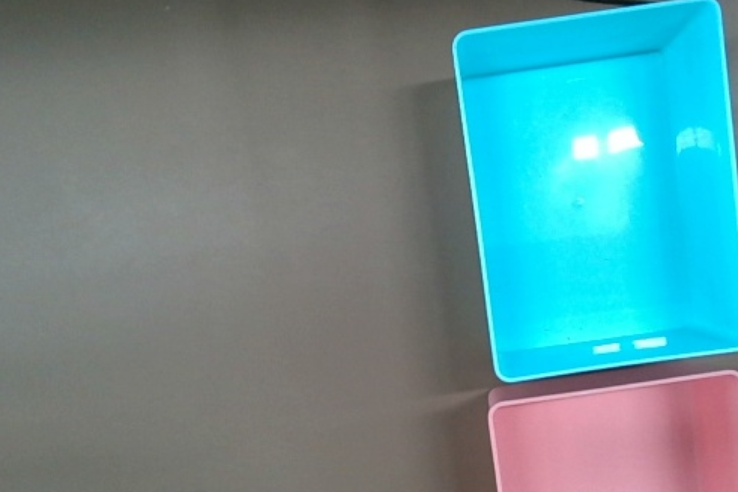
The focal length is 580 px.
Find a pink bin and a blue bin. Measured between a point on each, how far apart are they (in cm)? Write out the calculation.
Pink bin: at (653, 456), depth ≈ 63.7 cm
Blue bin: at (595, 116), depth ≈ 62.3 cm
Gap in the image plane ≈ 37.5 cm
Depth gap = 63.7 − 62.3 = 1.4 cm
Straight-line distance = √(gap in the image plane² + depth gap²) = √(37.5² + 1.4²) = 37.5 cm
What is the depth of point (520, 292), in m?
0.636
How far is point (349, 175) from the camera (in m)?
0.628
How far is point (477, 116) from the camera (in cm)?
62.5
